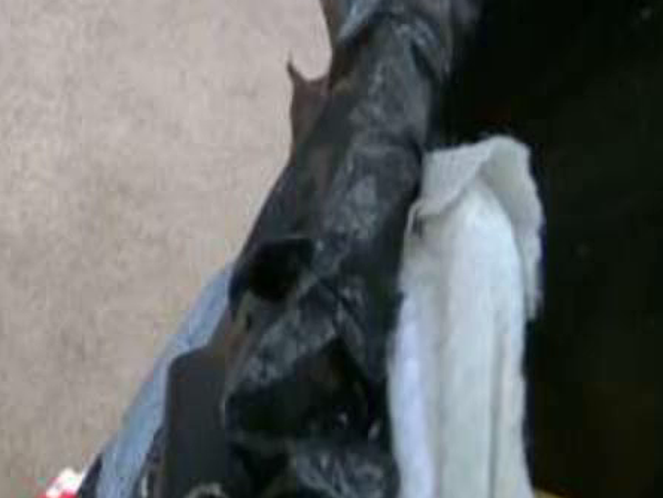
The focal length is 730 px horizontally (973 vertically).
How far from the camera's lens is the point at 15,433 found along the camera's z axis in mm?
554

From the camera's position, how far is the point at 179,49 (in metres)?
0.99

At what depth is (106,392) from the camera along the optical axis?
2.029 feet

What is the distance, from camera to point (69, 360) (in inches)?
24.39

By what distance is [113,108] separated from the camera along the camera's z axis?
2.815ft

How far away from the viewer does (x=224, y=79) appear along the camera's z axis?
1.00 meters

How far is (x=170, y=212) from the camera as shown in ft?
2.60
